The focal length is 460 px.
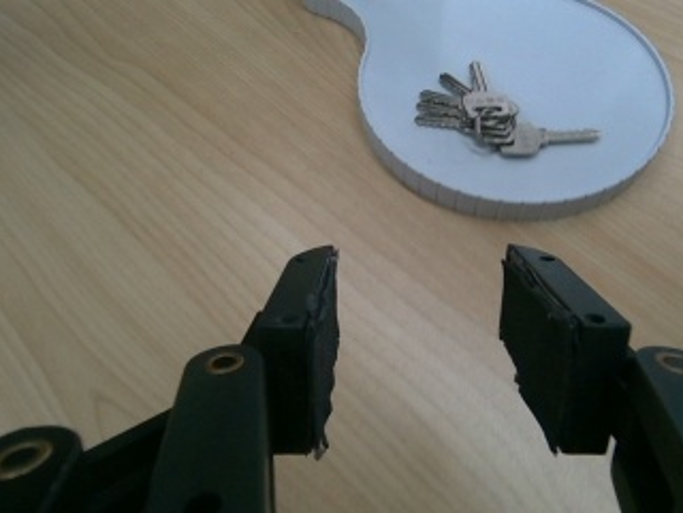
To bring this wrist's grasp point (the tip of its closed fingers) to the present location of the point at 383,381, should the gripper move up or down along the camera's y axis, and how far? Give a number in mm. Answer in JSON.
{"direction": "down", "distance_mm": 44}

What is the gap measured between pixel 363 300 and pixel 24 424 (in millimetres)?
152

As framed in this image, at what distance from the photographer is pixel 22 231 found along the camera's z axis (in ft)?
0.831

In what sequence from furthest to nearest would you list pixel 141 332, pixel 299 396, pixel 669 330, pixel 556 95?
pixel 556 95
pixel 141 332
pixel 669 330
pixel 299 396

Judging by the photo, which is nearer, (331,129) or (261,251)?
(261,251)

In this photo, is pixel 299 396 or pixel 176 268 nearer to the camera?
pixel 299 396

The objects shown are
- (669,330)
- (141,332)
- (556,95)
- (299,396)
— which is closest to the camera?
(299,396)

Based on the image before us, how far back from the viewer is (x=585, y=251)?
208 mm

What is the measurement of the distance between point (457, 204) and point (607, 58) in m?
0.130

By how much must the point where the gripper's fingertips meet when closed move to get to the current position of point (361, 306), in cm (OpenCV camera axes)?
(-0.9, 1.4, 9.8)

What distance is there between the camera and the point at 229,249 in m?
0.233

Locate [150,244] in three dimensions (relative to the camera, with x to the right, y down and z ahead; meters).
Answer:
(-0.095, -0.006, 0.239)

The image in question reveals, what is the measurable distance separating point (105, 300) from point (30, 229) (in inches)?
2.60

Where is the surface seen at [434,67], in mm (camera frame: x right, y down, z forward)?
(54, -109, 262)

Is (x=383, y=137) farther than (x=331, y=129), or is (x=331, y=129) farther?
(x=331, y=129)

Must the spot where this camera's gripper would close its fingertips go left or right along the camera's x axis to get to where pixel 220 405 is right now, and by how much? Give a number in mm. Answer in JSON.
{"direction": "left", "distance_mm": 34}

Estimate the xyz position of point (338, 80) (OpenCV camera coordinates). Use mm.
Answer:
(-1, -106, 278)

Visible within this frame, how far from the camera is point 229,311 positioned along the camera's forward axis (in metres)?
0.217

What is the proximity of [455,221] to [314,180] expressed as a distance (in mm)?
76

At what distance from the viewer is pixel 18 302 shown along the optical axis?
234 mm

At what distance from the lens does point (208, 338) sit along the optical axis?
0.696ft

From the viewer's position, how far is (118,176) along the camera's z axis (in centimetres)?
26.4

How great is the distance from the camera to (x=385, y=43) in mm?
273

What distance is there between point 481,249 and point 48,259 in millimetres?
214

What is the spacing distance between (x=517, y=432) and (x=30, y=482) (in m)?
0.166

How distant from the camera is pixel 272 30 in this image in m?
0.306

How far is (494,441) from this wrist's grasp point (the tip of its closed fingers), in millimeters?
100
